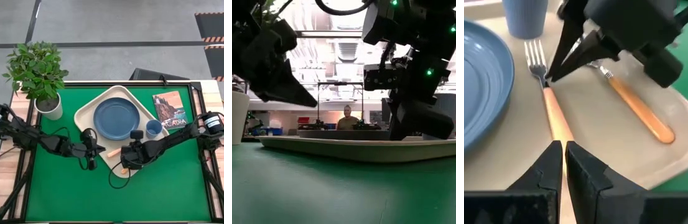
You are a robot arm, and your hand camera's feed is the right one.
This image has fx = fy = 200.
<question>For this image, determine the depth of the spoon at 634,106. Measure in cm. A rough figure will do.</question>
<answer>24 cm</answer>
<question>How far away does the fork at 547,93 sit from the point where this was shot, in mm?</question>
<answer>231 mm</answer>
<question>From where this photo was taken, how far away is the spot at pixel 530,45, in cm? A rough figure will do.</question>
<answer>29 cm</answer>
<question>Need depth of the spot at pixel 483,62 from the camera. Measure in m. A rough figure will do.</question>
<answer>0.24 m</answer>
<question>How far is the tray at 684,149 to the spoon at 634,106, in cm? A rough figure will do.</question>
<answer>6 cm</answer>
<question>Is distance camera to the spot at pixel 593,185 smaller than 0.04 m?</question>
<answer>No</answer>
